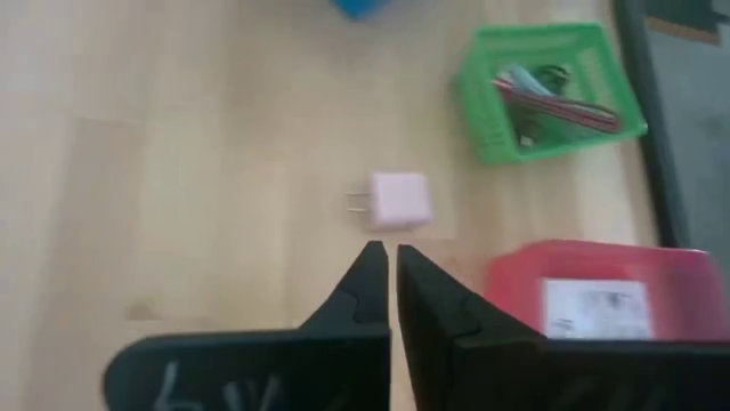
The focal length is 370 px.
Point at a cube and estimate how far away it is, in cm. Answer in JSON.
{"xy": [398, 200], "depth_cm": 27.2}
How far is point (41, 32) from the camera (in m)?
0.25
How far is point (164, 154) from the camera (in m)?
0.25
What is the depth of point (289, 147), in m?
0.28
